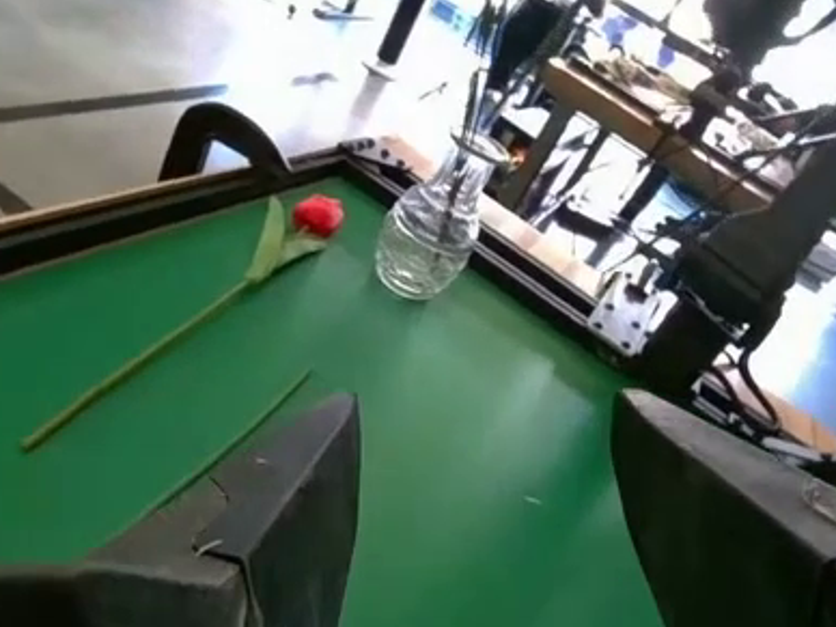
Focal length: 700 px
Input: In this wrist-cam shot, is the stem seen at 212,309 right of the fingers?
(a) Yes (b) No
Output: b
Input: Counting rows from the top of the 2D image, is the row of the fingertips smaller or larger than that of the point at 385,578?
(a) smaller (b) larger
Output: a
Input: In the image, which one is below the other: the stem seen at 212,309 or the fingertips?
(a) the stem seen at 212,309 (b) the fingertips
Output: b
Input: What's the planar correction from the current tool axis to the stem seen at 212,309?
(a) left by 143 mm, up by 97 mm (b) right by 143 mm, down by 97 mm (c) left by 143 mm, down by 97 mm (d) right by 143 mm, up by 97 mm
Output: c
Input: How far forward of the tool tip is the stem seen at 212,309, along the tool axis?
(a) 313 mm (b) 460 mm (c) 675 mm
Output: a
